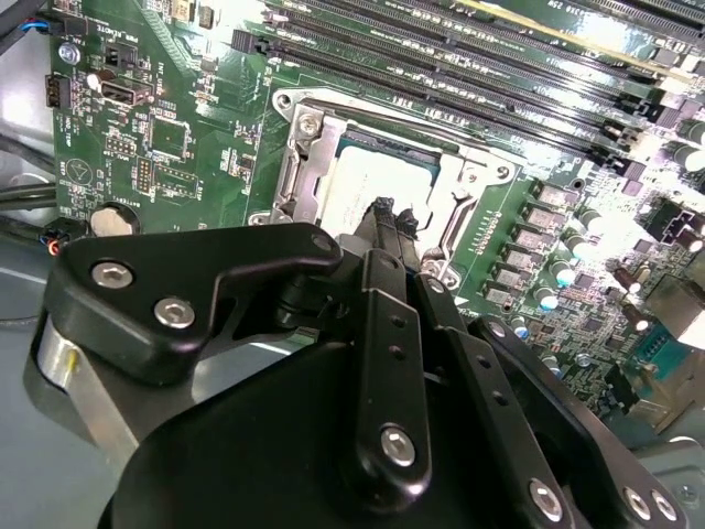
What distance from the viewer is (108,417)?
6.6 centimetres

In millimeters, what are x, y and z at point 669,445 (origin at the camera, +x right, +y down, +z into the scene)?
(141, 81, 191)

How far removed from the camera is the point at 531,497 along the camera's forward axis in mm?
63

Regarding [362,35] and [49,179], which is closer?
[362,35]

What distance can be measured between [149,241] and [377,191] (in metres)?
0.113

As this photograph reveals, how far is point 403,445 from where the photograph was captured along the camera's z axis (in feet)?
0.206

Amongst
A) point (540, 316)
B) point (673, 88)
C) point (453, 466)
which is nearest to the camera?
point (453, 466)

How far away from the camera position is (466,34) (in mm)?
156

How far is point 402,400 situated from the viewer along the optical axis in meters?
0.071

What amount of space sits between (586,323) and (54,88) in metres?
0.260

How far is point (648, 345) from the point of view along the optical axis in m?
0.212

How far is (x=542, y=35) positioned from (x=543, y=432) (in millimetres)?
135

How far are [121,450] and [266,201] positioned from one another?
0.144 meters

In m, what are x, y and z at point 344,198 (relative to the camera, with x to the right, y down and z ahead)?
(-0.003, -0.027, 0.185)

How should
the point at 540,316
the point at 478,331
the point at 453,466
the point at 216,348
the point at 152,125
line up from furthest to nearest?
the point at 540,316, the point at 152,125, the point at 478,331, the point at 216,348, the point at 453,466

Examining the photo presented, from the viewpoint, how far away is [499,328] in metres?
0.121

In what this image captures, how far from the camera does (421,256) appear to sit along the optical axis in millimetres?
197

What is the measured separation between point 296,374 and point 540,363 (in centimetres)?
6.9

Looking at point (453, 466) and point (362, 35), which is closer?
point (453, 466)

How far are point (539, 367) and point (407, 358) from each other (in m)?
0.048

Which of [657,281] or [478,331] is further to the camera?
[657,281]

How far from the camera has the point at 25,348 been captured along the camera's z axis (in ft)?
0.608

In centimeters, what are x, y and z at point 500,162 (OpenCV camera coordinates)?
(6.1, -4.1, 17.8)
